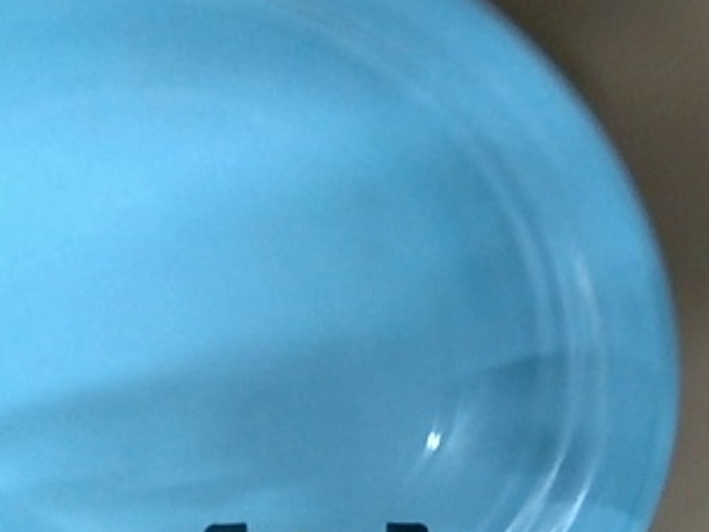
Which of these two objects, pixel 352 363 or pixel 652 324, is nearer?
pixel 652 324

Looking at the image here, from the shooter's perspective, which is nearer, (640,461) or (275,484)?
(640,461)

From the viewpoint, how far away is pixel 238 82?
0.159m

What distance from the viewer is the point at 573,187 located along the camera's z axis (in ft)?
0.496

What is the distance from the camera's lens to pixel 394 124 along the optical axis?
159mm

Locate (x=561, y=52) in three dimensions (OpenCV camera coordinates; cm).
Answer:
(3.7, -3.9, 16.1)

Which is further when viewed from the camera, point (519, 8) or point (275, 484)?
point (275, 484)

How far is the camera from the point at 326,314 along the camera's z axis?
0.179 metres

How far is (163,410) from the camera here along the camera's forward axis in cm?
19.0

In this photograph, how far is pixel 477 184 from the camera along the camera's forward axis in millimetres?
162

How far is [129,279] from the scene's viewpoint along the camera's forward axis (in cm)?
17.8

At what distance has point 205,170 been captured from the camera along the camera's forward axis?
6.58 inches

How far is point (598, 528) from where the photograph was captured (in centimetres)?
18.0

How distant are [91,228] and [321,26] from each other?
2.37 inches

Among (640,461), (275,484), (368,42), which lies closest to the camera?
(368,42)

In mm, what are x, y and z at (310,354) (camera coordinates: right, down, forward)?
(-9, 18, 183)

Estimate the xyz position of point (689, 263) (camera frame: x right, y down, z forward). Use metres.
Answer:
(0.067, -0.001, 0.178)

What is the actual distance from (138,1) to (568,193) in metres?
0.080

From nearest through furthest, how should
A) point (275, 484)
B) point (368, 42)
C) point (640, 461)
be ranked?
point (368, 42), point (640, 461), point (275, 484)

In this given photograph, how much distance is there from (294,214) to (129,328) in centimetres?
4.2

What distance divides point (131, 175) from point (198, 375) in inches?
1.73

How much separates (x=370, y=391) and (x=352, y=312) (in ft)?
0.061
